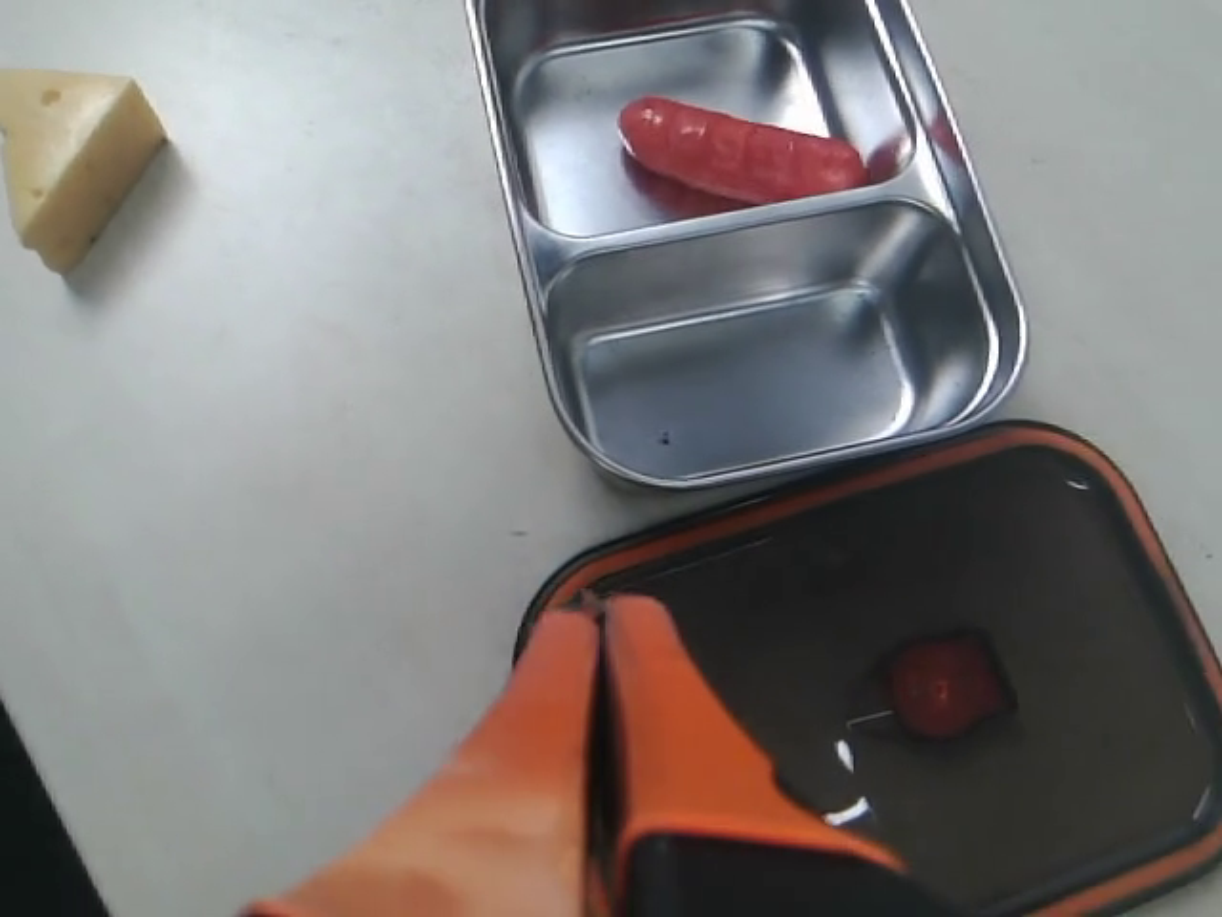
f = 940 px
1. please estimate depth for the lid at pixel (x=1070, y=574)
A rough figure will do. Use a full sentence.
Measured from the camera, the lid at pixel (x=1070, y=574) is 33 centimetres away.
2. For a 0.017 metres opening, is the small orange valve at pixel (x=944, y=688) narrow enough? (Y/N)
N
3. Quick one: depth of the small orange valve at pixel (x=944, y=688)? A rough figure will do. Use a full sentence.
The small orange valve at pixel (x=944, y=688) has a depth from the camera of 31 centimetres.
